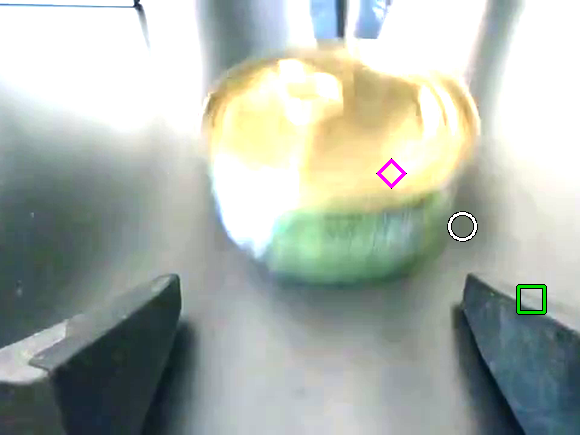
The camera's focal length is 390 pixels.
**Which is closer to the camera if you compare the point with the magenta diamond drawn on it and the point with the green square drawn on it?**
The point with the green square drawn on it.

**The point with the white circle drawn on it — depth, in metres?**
0.132 m.

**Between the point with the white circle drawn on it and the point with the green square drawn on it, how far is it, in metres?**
0.048 m.

